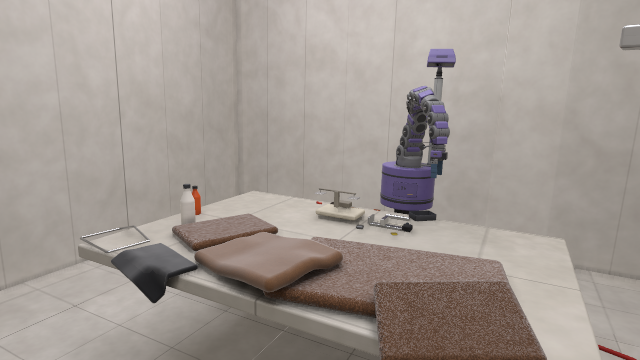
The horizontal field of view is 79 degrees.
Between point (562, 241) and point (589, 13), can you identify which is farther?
point (589, 13)

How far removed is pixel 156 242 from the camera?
1.714 m

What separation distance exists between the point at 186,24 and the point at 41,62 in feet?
4.920

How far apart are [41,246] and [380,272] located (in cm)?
283.4

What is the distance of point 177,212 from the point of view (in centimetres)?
411.2

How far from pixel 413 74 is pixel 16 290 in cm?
369.5

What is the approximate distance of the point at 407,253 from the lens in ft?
5.025

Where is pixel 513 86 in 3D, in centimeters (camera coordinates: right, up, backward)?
(168.7, 81.5, -336.9)

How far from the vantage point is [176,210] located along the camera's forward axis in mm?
4097

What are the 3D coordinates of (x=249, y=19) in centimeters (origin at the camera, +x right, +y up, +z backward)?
(-82.0, 186.7, -449.5)

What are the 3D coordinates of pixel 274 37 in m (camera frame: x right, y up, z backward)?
(-0.516, 1.616, -4.382)

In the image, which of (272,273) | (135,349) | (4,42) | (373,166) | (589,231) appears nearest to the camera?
(272,273)

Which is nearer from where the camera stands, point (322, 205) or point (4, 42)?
point (322, 205)

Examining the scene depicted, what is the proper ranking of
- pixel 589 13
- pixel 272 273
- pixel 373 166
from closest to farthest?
pixel 272 273, pixel 589 13, pixel 373 166

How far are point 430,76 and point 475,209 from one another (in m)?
1.337

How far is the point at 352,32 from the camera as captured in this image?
12.972ft

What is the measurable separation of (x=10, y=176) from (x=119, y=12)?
1584 mm

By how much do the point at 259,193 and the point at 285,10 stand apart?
99.60 inches

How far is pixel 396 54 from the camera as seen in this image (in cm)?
378.6

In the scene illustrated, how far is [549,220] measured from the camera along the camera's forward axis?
134.28 inches

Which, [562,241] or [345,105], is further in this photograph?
[345,105]

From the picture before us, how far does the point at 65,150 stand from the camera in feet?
9.919

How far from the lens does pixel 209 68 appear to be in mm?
4288
